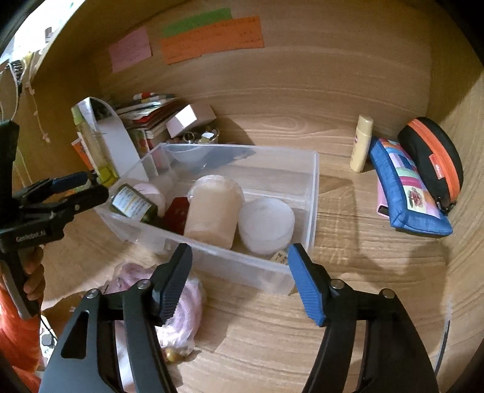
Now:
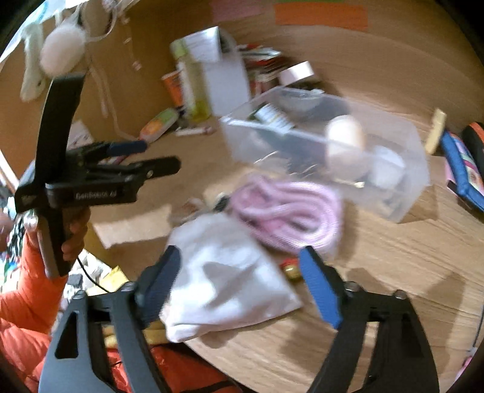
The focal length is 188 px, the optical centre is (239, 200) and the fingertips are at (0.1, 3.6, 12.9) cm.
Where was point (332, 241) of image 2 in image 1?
[185, 336]
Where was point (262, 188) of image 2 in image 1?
[125, 280]
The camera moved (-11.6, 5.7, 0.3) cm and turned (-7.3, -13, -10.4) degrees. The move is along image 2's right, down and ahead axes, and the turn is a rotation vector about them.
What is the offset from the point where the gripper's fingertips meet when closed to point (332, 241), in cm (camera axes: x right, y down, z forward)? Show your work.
Same point in image 1: (185, 336)
Lens distortion: too large to triangulate
Depth by eye: about 14.6 cm
Right of the camera: about 8.1 cm
Down from the camera: about 3.6 cm
From the fingertips = (right, down, depth) - fingertips = (8.1, 3.6, 14.6) - (0.1, 3.6, 12.9) = (8.0, 0.0, 1.7) cm
Between the fingers? no
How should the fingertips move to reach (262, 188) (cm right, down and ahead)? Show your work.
Same point in image 1: (125, 280)
Lens distortion: too large to triangulate
Depth by eye: about 19.1 cm
Right of the camera = (x - centre x) * depth / focal length = (262 - 239) * 19.1 / 188 = 2.3 cm
Down from the camera = (y - centre y) * depth / focal length = (188 - 200) * 19.1 / 188 = -1.2 cm
From the fingertips = (right, down, depth) - fingertips = (2.3, -1.2, 19.1) - (0.1, 3.6, 12.9) = (2.2, -4.8, 6.2) cm
Between the fingers? no
